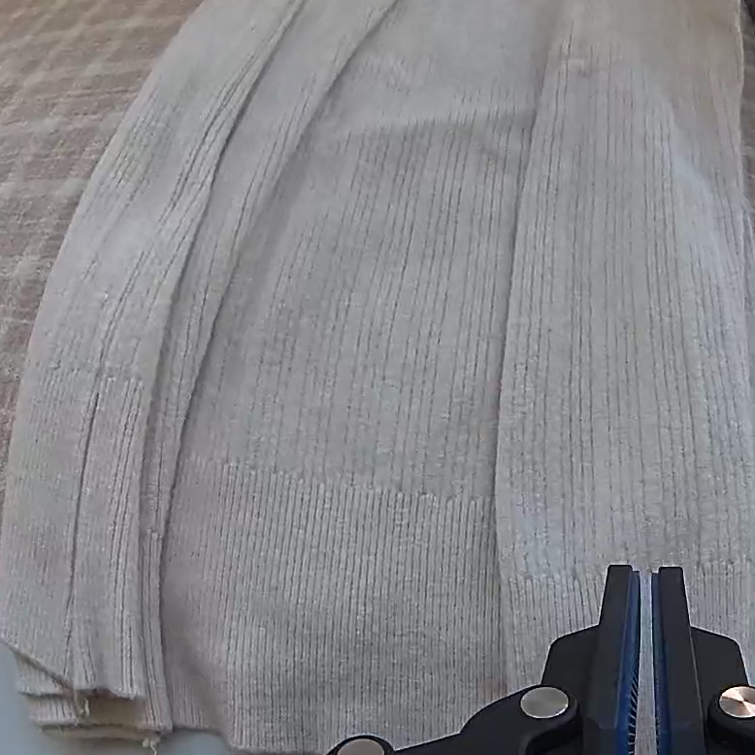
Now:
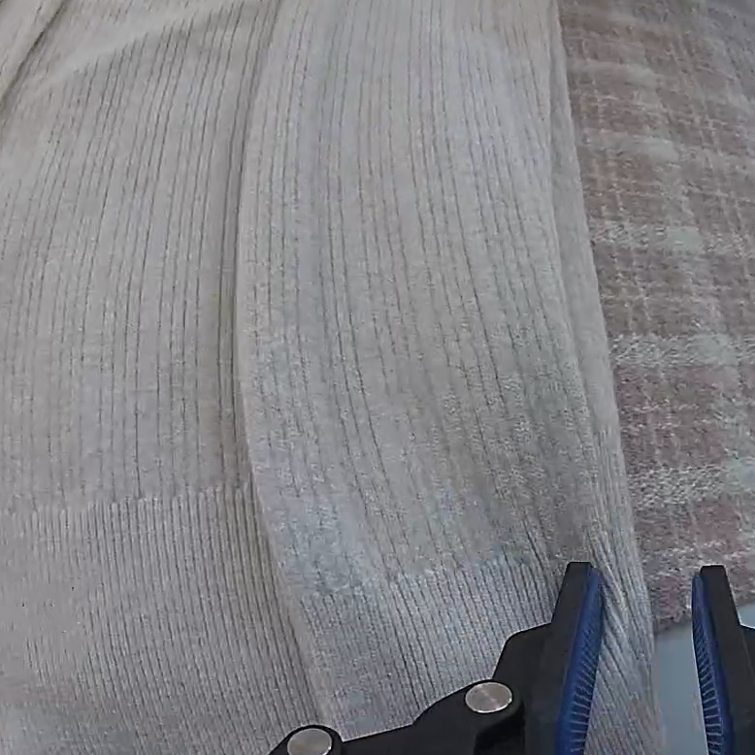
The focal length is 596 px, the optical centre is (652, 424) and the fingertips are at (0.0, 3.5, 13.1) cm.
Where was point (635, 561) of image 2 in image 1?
out of view
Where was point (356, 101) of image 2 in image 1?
[603, 211]
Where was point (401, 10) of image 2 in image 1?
[635, 132]
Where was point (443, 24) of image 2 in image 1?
[671, 153]
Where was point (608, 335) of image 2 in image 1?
out of view
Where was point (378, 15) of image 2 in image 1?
[616, 133]
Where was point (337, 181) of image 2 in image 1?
[587, 279]
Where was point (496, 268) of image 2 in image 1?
[704, 368]
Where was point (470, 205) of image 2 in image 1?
[690, 315]
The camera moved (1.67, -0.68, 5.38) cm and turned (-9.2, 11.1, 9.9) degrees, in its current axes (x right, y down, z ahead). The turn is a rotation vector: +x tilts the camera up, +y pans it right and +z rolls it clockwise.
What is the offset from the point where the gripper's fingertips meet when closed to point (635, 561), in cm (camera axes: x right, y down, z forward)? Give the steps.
Same point in image 1: out of view, so can't triangulate
Depth by eye ≈ 13.7 cm
Right of the camera = (x - centre x) * depth / focal length = (635 - 652) * 13.7 / 596 = -0.4 cm
Down from the camera = (y - centre y) * depth / focal length = (561 - 424) * 13.7 / 596 = 3.1 cm
Offset = (right, down, depth) - fingertips = (-0.4, 3.1, 13.7) - (0.0, 3.5, 13.1) = (-0.4, -0.4, 0.6) cm
Would closing now pinch that exact spot? maybe
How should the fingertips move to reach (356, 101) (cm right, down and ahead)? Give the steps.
Same point in image 1: (603, 211)
Lens distortion: too large to triangulate
Depth by eye ≈ 12.5 cm
Right of the camera ≈ -7.8 cm
Down from the camera ≈ -8.5 cm
Offset = (right, down, depth) - fingertips = (-7.8, -8.5, 12.5) - (0.0, 3.5, 13.1) = (-7.8, -12.0, -0.6) cm
Would closing now pinch that exact spot? no
